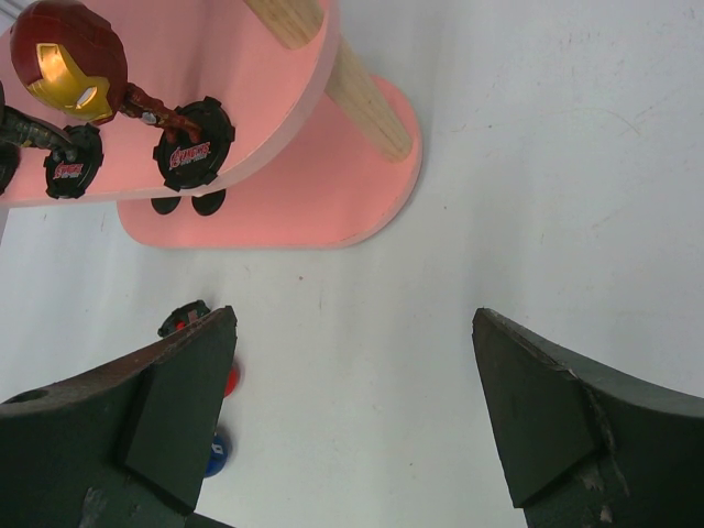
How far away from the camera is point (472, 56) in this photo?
405 millimetres

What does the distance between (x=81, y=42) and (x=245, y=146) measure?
0.280 feet

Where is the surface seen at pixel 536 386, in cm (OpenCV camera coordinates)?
(4.0, 2.7, 9.6)

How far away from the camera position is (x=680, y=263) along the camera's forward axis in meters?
0.31

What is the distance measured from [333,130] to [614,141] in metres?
0.24

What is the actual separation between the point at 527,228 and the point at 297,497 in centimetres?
31.7

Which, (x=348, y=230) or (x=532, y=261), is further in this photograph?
(x=348, y=230)

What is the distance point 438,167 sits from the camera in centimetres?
39.8

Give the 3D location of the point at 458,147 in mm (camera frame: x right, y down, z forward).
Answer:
(93, -109, 394)

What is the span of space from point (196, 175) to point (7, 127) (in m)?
0.12

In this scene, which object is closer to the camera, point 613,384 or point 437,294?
point 613,384

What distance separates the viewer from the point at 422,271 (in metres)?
0.39

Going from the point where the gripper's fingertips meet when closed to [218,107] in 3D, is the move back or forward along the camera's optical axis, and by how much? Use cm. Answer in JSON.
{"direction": "forward", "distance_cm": 9.8}

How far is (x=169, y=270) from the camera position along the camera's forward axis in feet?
1.70

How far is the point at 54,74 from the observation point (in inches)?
7.15

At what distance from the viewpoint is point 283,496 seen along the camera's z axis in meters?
0.40

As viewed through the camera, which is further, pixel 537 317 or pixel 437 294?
pixel 437 294

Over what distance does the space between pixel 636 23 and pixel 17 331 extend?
83.4 cm

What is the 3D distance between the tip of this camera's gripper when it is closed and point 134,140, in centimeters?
22.3

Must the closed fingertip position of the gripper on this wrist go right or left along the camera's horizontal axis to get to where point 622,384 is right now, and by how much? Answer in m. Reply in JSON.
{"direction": "right", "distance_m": 0.051}

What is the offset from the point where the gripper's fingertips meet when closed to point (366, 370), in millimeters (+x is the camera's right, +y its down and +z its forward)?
(10, 77, 241)

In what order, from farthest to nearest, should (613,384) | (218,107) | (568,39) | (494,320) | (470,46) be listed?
(470,46)
(568,39)
(218,107)
(494,320)
(613,384)

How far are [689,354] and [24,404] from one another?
1.195 feet

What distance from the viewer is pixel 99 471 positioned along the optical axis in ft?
0.23

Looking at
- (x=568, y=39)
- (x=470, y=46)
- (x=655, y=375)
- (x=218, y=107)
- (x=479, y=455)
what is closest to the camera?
(x=218, y=107)

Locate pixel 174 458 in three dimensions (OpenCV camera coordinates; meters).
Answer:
(-0.043, 0.044, 0.099)

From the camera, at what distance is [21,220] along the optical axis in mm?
676
